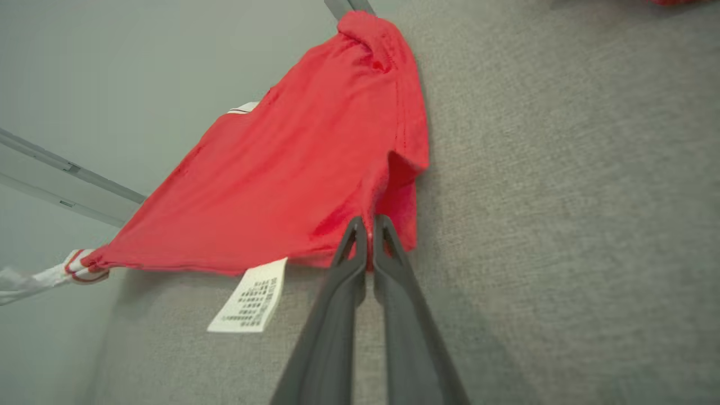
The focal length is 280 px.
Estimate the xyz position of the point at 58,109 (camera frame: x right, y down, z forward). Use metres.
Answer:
(-0.782, -0.244, 0.677)

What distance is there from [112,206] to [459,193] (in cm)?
118.6

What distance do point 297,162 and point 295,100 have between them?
7.5 centimetres

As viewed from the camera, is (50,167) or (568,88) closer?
(568,88)

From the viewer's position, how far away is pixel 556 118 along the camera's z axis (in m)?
0.111

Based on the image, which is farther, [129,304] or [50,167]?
[50,167]

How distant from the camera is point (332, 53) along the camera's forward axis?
0.235 m

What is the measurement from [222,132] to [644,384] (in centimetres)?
33.6

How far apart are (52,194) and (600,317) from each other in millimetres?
1222

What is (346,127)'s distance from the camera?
0.596ft

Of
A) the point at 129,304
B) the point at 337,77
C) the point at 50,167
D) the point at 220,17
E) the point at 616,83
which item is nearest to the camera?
the point at 616,83

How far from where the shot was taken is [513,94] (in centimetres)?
12.8

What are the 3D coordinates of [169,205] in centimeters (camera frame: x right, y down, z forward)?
(-18.1, 0.2, 26.1)

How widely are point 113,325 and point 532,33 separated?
0.455 meters

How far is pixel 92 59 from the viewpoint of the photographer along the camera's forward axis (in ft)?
1.897

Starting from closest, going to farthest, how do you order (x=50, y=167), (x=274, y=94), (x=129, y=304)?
1. (x=274, y=94)
2. (x=129, y=304)
3. (x=50, y=167)

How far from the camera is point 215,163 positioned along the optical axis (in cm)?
25.6

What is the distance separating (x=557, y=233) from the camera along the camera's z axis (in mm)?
93

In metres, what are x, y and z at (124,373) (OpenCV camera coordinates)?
(-0.210, 0.152, 0.236)

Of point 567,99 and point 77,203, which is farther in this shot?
point 77,203

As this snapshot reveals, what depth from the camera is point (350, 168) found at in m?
0.162

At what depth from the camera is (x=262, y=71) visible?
0.619 meters

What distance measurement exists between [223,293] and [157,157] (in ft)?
2.786
